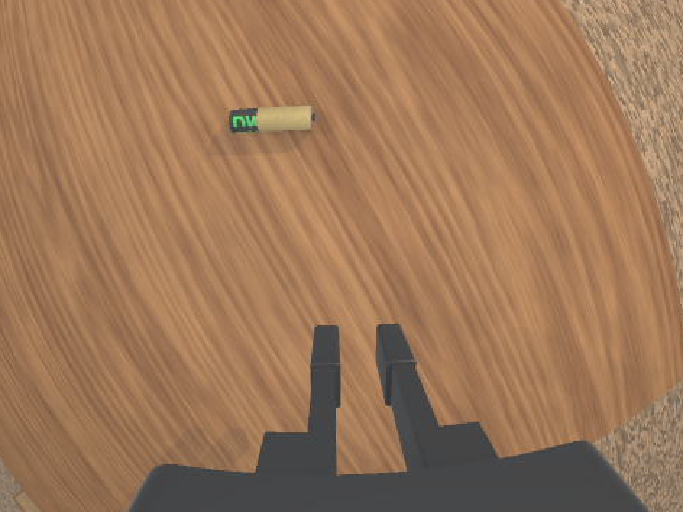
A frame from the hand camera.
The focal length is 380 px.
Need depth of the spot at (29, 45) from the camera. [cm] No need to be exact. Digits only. 22
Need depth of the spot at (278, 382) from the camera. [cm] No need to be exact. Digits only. 25
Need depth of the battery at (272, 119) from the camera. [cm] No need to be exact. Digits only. 21
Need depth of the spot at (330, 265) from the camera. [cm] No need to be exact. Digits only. 23
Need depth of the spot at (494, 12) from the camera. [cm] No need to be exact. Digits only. 19
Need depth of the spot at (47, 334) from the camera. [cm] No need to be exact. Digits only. 27
